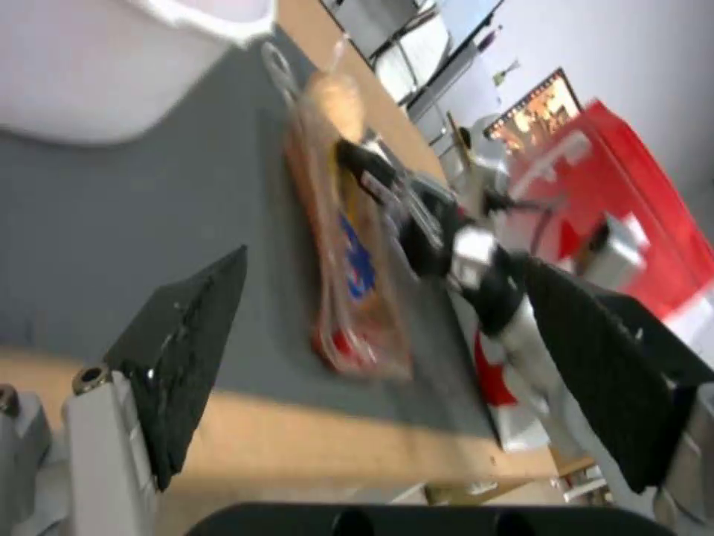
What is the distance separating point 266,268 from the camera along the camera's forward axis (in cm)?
25.9

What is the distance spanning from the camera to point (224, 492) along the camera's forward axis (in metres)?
0.17

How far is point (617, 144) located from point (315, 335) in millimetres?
381

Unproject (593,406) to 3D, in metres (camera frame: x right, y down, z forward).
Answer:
(0.060, 0.026, 0.091)

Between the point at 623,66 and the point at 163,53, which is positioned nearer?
the point at 163,53

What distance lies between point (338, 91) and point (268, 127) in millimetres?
86

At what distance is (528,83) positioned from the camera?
3.35 meters

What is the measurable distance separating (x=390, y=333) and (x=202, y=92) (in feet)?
0.68

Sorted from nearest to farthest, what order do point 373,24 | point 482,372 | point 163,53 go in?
point 163,53 → point 482,372 → point 373,24

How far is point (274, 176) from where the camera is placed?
0.32 m

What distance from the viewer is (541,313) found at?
112 mm

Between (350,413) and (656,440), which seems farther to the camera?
(350,413)

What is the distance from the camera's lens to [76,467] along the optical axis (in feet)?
0.19

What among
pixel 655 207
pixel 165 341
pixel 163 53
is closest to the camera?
pixel 165 341

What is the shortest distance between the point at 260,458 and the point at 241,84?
25.2 centimetres

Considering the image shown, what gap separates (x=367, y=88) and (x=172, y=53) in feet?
2.04

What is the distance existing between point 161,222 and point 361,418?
0.570 ft

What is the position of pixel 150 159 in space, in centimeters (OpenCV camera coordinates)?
(-12.2, -4.9, 21.4)

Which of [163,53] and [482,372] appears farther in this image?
[482,372]

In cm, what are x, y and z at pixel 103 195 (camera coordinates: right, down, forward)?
(-12.7, -2.8, 18.1)

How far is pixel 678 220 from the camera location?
1.218ft

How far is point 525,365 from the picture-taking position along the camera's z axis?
0.31m

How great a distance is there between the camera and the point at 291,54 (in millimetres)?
465
